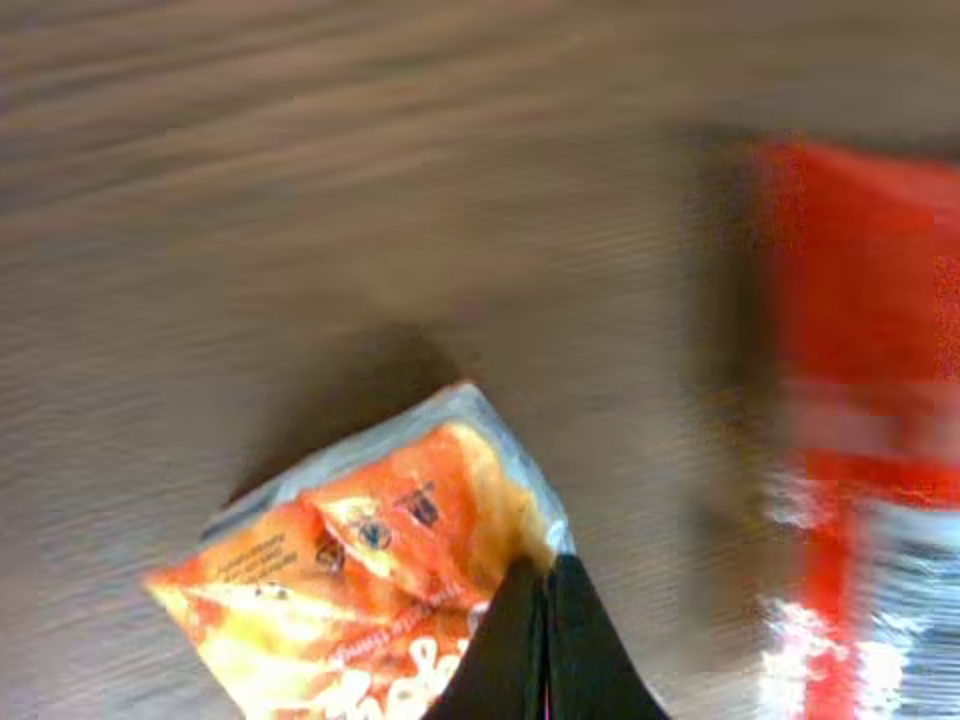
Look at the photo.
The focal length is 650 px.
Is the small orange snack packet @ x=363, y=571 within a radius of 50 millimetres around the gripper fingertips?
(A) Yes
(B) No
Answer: (A)
